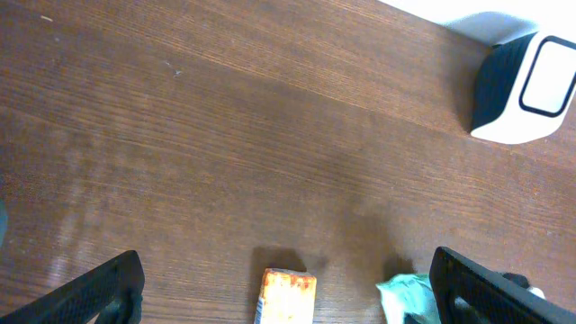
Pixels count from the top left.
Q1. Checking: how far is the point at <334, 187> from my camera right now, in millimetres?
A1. 343 mm

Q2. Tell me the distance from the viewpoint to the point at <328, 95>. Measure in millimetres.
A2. 351 mm

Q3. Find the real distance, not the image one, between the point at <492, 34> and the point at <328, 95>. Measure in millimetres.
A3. 257 mm

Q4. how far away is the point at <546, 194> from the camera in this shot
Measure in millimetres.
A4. 430 mm

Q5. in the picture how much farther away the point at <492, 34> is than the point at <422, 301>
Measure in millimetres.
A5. 84 mm

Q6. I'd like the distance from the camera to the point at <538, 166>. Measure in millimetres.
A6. 430 mm

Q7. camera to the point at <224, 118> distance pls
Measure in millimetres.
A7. 317 mm

